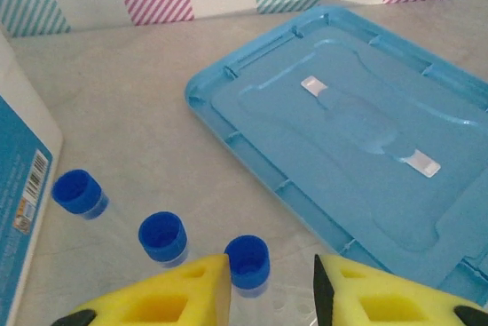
Question: Left or right: which way must the jaws travel to line up with the blue lid? Answer in a sentence.
Answer: For the blue lid, it's right.

Question: How far past the fingertips, in the pointing direction, is the blue lid? (in mm) Roughly is fine. Answer in a sentence.
Answer: It's 216 millimetres.

